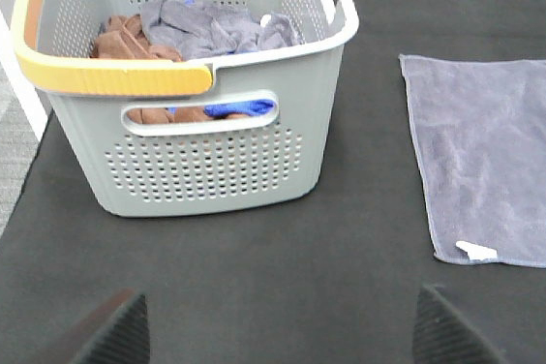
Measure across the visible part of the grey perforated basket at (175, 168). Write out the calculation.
Actual span ≈ 22.2 cm
Edge pixels: (50, 100), (332, 100)
Span in pixels = 332 - 50 = 282 px
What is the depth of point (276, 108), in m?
0.385
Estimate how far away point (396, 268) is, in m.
0.451
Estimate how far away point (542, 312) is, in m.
0.427
